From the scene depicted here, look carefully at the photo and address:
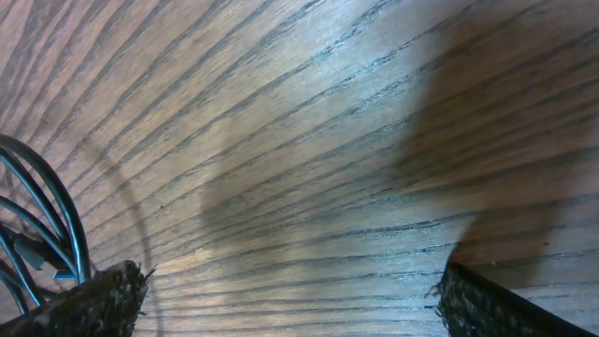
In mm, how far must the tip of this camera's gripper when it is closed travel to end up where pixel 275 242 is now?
23

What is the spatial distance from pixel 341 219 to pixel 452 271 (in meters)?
0.037

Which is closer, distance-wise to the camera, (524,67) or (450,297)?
(524,67)

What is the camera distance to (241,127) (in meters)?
0.103

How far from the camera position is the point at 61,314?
61mm

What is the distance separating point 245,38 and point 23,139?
137mm

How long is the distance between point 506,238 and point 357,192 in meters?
0.043

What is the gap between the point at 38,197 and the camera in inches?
6.09

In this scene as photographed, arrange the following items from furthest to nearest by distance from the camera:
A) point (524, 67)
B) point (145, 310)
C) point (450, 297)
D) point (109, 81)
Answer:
point (145, 310) → point (109, 81) → point (450, 297) → point (524, 67)

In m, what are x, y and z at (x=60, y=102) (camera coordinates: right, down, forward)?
(-0.103, -0.028, 0.131)

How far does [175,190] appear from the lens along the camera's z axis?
125mm

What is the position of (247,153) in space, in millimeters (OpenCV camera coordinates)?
(-17, -5, 105)

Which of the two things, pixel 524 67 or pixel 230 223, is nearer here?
pixel 524 67

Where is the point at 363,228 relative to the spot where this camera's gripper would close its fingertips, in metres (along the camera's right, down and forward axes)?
(0.022, -0.014, 0.005)

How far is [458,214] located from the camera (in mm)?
87

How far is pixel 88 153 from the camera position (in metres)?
0.136

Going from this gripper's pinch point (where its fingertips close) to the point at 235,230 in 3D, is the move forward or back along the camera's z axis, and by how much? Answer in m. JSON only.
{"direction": "forward", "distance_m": 0.026}

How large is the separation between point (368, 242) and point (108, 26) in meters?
0.118

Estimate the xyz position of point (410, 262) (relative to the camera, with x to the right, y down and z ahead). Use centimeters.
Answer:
(3.7, 3.1, 9.8)

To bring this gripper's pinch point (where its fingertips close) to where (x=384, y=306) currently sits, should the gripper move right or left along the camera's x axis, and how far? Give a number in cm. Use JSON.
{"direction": "right", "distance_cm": 3.2}

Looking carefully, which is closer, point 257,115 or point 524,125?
point 524,125

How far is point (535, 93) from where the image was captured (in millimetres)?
70

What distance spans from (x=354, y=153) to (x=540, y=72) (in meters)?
0.048

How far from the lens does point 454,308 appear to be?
0.089m

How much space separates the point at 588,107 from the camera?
6.8 centimetres

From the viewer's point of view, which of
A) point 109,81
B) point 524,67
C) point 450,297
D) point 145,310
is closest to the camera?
point 524,67

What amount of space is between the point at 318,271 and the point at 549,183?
76 mm
